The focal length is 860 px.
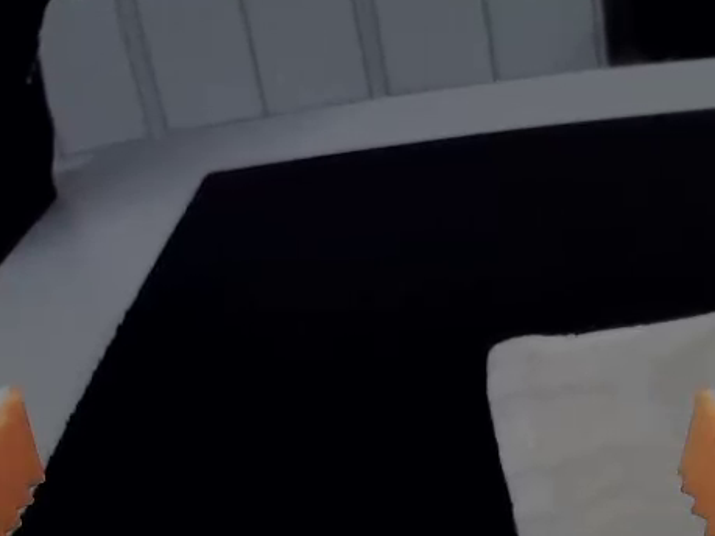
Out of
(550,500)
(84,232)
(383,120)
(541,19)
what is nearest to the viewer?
(550,500)

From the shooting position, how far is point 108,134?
12.637ft

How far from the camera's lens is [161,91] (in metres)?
3.74

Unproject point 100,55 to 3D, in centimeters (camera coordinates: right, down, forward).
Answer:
(-117.7, -97.1, 366.3)

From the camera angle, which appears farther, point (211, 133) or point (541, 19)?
point (541, 19)

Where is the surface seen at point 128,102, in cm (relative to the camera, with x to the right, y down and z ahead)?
(-105.5, -76.3, 376.9)

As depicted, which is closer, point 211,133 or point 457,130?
point 457,130

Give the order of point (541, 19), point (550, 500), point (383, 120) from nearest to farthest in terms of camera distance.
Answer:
point (550, 500) < point (383, 120) < point (541, 19)

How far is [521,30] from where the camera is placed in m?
3.52

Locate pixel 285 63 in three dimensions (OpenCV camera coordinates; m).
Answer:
(-0.313, -0.892, 3.650)

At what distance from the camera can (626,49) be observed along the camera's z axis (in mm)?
4009

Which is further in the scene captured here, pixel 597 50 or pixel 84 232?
pixel 597 50

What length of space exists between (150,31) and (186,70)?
24.8 centimetres

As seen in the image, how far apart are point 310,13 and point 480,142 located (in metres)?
2.88

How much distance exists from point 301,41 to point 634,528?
3.45 metres

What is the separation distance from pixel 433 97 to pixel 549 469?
0.74m

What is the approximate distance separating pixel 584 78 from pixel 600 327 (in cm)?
63.1

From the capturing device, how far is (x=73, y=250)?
82.2cm

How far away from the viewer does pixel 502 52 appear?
357.3 cm

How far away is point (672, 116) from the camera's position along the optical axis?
832 millimetres

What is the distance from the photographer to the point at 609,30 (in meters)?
4.04

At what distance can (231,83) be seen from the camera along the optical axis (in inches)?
146.06

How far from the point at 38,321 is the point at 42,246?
191 millimetres
